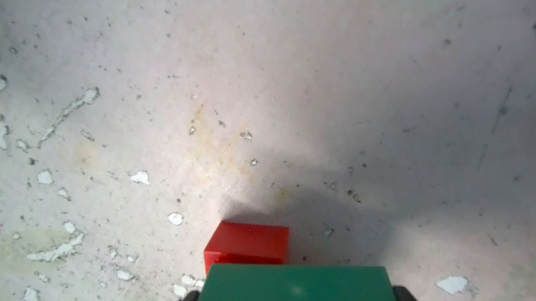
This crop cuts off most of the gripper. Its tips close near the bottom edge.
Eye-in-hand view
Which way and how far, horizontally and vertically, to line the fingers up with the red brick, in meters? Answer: left: 0.018; up: 0.004
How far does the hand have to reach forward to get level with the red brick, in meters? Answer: 0.019
